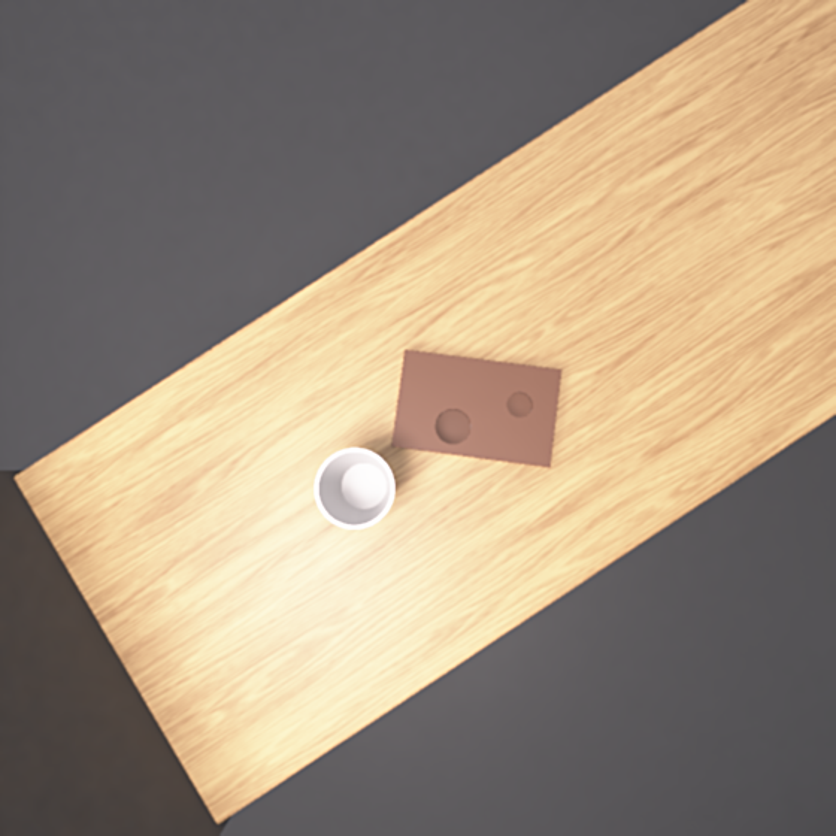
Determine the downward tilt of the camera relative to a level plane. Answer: 85°
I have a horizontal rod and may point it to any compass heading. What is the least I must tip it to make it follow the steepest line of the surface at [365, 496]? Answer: 0°
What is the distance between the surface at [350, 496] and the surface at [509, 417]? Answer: 223 mm
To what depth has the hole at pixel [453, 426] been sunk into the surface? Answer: 15 mm
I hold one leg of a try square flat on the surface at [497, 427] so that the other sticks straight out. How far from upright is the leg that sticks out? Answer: 0°
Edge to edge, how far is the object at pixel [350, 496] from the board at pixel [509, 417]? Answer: 27 mm
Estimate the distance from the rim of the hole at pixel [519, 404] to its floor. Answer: 9 mm
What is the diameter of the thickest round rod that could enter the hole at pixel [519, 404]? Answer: 32 mm
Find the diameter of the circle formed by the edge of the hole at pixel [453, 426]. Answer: 44 mm
